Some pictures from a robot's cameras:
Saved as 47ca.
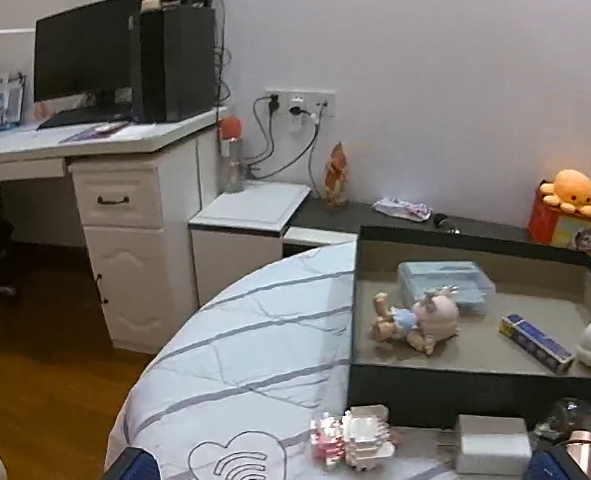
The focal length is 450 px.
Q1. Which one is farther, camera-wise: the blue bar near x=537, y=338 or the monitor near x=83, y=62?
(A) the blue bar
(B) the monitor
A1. B

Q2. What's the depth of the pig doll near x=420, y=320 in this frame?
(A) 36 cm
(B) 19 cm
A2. A

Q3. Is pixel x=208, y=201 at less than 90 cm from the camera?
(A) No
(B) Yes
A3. A

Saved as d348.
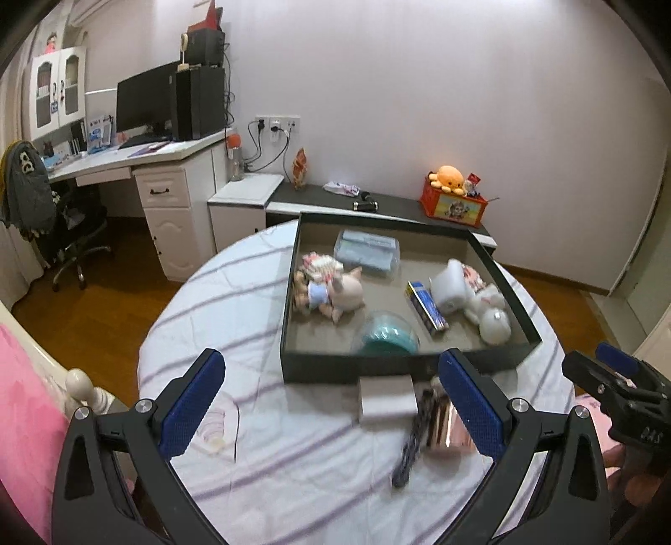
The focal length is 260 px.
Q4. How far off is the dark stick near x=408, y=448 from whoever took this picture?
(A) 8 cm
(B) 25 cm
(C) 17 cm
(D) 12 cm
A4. C

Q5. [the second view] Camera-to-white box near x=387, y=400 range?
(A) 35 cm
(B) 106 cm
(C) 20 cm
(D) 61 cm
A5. C

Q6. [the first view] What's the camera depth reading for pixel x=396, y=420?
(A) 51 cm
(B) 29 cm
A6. B

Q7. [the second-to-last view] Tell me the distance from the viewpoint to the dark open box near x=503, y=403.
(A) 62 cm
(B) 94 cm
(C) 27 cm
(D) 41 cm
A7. C

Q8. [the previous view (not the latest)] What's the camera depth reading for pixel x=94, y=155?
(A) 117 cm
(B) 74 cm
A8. A

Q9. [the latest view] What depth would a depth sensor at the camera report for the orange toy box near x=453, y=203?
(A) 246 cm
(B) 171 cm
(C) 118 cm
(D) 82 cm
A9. C

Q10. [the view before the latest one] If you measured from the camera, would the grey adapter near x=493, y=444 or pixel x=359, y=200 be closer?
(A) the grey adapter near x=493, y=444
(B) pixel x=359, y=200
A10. A

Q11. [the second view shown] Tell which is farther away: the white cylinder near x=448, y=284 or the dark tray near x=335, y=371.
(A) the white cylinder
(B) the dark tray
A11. A

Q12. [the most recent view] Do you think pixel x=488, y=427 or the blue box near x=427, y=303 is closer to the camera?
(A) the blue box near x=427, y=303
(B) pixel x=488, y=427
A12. B

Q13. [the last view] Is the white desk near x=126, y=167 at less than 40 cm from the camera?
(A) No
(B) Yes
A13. A

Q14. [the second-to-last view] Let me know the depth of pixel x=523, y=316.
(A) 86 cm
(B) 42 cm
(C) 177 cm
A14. B

